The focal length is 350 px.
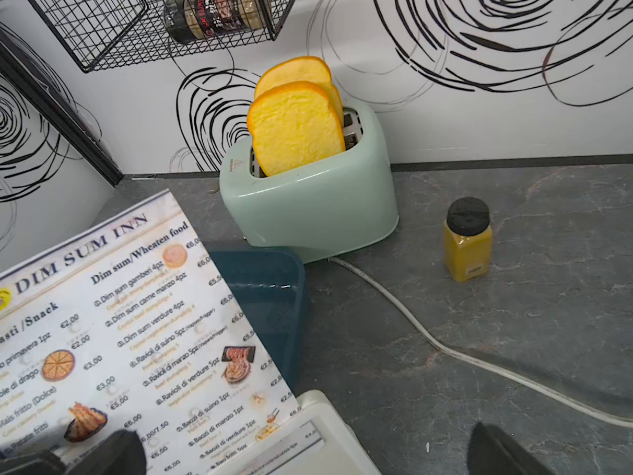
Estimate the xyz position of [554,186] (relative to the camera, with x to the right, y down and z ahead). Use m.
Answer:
(0.329, -0.066, 0.500)

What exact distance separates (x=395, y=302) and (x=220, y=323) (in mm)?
305

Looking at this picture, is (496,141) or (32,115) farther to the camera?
(32,115)

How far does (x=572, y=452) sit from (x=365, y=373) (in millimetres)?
208

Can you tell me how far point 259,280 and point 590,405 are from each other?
41.4 centimetres

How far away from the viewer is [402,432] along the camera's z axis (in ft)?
1.259

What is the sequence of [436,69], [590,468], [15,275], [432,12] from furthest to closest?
[436,69] > [432,12] > [590,468] > [15,275]

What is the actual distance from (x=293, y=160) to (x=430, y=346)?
271mm

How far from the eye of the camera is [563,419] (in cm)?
35.1

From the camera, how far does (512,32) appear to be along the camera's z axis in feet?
1.466

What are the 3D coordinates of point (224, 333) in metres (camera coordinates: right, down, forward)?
(-0.056, 0.054, 0.209)

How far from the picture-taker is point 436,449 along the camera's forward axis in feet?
1.200

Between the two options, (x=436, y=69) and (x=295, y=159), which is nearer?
(x=295, y=159)

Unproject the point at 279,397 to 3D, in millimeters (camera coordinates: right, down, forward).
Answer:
(-24, 93, 217)

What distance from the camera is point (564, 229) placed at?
0.461 meters

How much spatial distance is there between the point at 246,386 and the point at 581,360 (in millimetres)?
361

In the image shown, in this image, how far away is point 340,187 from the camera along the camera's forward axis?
0.430 metres

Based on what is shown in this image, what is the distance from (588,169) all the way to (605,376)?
0.272 m

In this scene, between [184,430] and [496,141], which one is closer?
[184,430]

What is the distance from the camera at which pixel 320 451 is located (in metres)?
0.240

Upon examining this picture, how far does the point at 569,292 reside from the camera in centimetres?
41.6

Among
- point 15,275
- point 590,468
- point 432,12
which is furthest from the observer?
point 432,12

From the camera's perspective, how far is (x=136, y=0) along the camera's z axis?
50.7 centimetres
